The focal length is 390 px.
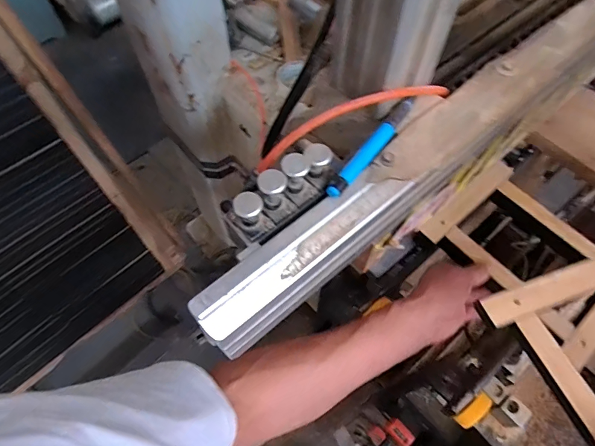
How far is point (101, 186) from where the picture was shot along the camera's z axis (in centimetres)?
55.6

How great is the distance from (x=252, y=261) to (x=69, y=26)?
8.393 feet

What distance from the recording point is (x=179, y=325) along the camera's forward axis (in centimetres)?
140.4

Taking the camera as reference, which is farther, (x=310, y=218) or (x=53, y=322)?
(x=53, y=322)

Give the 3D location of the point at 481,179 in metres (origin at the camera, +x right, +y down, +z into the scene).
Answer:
(0.255, -0.060, 0.544)

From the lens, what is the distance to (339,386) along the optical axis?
40.0cm

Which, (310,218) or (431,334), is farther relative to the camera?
(431,334)

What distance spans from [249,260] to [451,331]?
0.305 meters

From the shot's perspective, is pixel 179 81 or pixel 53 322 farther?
pixel 179 81

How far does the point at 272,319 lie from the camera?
300 millimetres

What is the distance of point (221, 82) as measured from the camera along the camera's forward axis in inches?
33.64

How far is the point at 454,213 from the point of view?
0.533 m

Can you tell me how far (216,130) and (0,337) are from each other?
24.52 inches

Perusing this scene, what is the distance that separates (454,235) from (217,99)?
2.032ft

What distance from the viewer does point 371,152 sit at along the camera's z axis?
0.964 feet

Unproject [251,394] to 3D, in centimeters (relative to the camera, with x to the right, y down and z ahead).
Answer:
(-4.3, 16.1, 36.8)

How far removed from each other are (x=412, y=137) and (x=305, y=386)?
0.254 meters

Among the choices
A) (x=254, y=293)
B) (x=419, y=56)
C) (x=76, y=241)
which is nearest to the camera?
(x=254, y=293)

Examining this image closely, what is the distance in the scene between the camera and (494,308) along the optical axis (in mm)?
364

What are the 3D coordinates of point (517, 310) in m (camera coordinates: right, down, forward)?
(0.203, 0.081, 0.362)

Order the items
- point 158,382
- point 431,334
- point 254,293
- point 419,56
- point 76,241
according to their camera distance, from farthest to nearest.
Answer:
1. point 76,241
2. point 431,334
3. point 158,382
4. point 419,56
5. point 254,293

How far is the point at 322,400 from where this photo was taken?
395 millimetres

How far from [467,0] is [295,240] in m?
0.679
